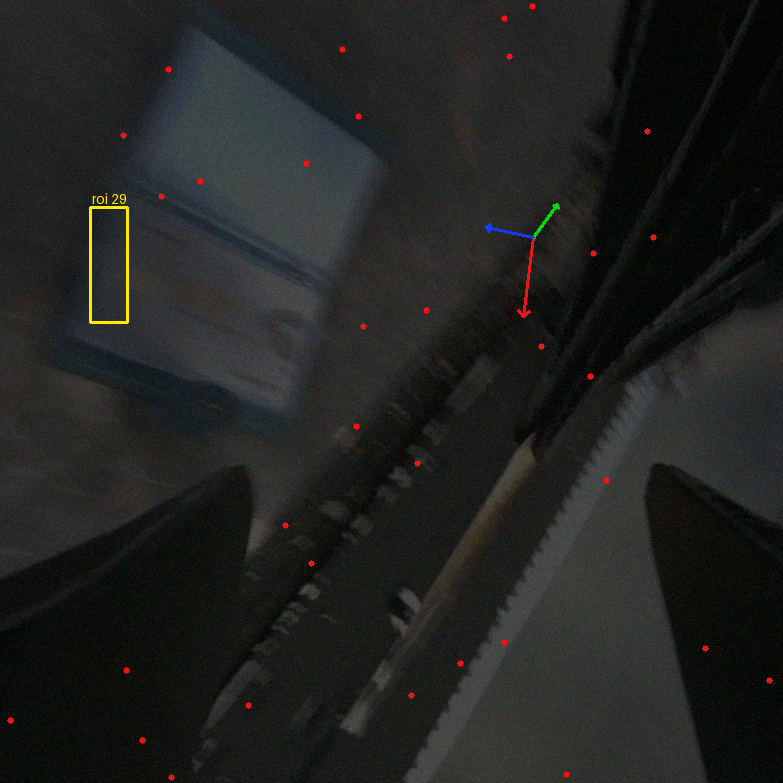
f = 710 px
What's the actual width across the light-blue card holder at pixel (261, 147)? around 4.1 in
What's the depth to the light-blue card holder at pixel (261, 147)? around 11.9 in
